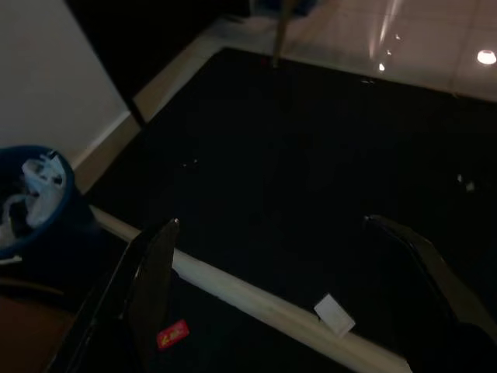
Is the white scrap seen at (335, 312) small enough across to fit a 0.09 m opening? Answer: Yes.
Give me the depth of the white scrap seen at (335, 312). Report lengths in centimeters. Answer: 74.7
